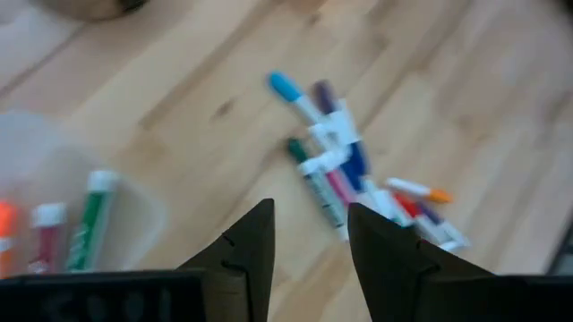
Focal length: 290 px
If the orange marker at (x=6, y=208) were pushed farther away from the gripper in the camera view, which side of the gripper would it end up on, left or right? Answer in JSON.
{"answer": "left"}
Where would you grab the orange marker at (x=6, y=208), its right or left side, to pull it in toward the middle of the image? Answer in JSON.
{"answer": "right"}
